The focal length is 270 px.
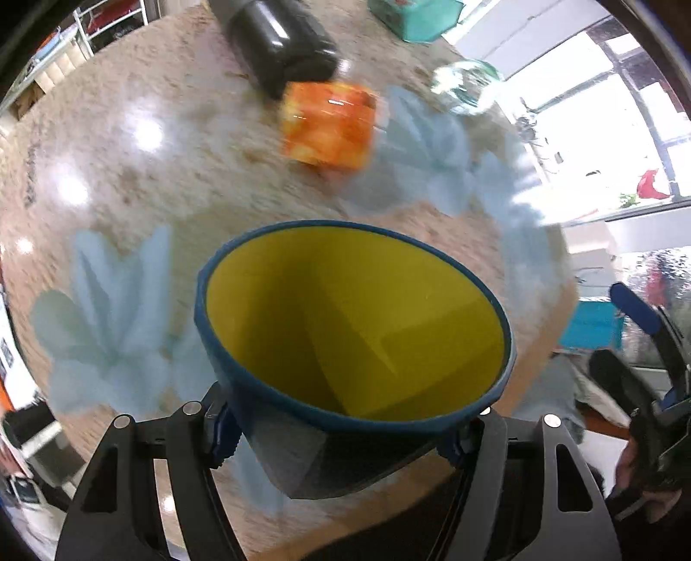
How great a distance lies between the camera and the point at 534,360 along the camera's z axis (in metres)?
0.280

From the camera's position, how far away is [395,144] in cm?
22.2

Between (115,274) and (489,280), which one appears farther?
(489,280)

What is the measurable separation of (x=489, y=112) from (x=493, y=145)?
0.067m

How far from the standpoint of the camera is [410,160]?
22.6 centimetres

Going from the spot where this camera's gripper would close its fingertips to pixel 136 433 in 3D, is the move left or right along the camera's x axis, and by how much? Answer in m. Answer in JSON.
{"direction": "left", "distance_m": 0.067}

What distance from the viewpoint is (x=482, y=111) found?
27.0 centimetres

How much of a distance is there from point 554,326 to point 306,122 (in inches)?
16.19

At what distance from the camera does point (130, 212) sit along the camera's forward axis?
153 millimetres

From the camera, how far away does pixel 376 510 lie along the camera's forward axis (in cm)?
20.6

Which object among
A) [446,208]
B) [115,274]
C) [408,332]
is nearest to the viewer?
[408,332]

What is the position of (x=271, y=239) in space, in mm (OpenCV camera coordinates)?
(-25, -17, 92)

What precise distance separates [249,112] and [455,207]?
214 millimetres

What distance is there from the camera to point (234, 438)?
0.077 m

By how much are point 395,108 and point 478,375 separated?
262 mm

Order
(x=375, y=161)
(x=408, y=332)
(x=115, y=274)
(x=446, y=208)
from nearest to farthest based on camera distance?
(x=408, y=332)
(x=115, y=274)
(x=375, y=161)
(x=446, y=208)

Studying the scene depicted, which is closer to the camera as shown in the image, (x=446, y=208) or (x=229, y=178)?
(x=229, y=178)

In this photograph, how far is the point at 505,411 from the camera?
10.28 inches

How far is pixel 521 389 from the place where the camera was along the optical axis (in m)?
0.272

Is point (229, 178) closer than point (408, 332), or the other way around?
point (408, 332)

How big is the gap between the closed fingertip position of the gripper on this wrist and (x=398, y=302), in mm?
44

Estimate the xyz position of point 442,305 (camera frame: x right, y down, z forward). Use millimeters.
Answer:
(40, 7, 98)

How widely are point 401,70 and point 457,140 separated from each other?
112 millimetres

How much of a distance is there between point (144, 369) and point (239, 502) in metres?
0.144

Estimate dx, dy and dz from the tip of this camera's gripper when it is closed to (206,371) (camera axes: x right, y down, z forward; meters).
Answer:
(-0.098, 0.027, 0.039)

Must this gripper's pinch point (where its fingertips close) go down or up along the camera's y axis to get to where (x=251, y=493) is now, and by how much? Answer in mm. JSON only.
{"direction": "down", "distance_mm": 148}

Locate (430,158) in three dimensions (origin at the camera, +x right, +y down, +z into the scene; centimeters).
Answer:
(9.1, -13.0, 23.4)
